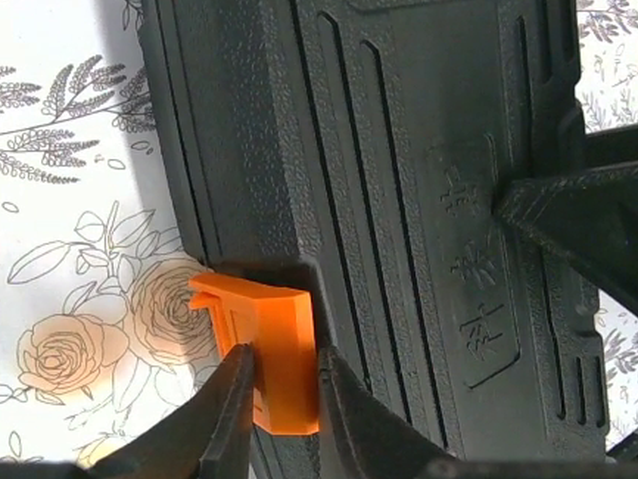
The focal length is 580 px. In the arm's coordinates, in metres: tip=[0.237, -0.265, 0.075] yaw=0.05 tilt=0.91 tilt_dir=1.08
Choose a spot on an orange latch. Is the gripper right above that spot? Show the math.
Orange latch: pixel (264, 316)
Where the gripper would land: (285, 358)
Offset right in the image ≈ -0.010 m
Offset up in the image ≈ 0.013 m
Image right, in the arm's axes = (cos(yaw), sin(yaw)) = (cos(0.05), sin(0.05)) = (0.999, 0.050)
Image up, in the arm's axes = (-sin(yaw), cos(yaw)) = (-0.050, 0.999)
Move = offset right * image right + offset up * image up = -0.010 * (0.999, 0.050) + 0.013 * (-0.050, 0.999) = (-0.011, 0.012) m
Goal = tip + move = (0.237, -0.265) + (-0.011, 0.012) = (0.226, -0.253) m
Distance to move = sqrt((-0.011)^2 + 0.012^2) = 0.016 m
Lined up (within 0.02 m)? 0.016 < 0.02, so yes
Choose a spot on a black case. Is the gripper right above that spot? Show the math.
Black case: pixel (357, 80)
Where the gripper would land: (285, 358)
Offset right in the image ≈ 0.020 m
Offset up in the image ≈ 0.071 m
Image right, in the arm's axes = (cos(yaw), sin(yaw)) = (cos(0.05), sin(0.05)) = (0.999, 0.050)
Image up, in the arm's axes = (-sin(yaw), cos(yaw)) = (-0.050, 0.999)
Move = offset right * image right + offset up * image up = 0.020 * (0.999, 0.050) + 0.071 * (-0.050, 0.999) = (0.016, 0.072) m
Goal = tip + move = (0.237, -0.265) + (0.016, 0.072) = (0.253, -0.193) m
Distance to move = sqrt(0.016^2 + 0.072^2) = 0.074 m
Lined up (within 0.02 m)? 0.074 >= 0.02, so no
